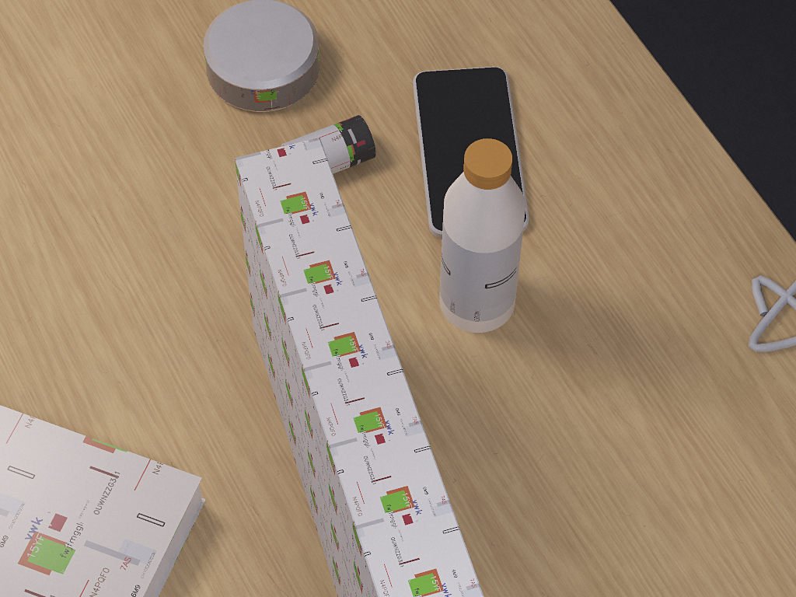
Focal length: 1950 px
The Euclidean distance from the can at pixel column 262, row 55 to the bottle at pixel column 482, row 240 measures twenty-seven centimetres.
The camera depth at the bottle at pixel column 482, row 240 is one hundred twenty-four centimetres.
Looking through the camera, the can at pixel column 262, row 55 is about one hundred forty-two centimetres away.
From where the picture was taken, the surface at column 272, row 262 is about one hundred thirteen centimetres away.
The surface at column 272, row 262 lies at a distance from the surface at column 598, row 561 of about thirty centimetres.
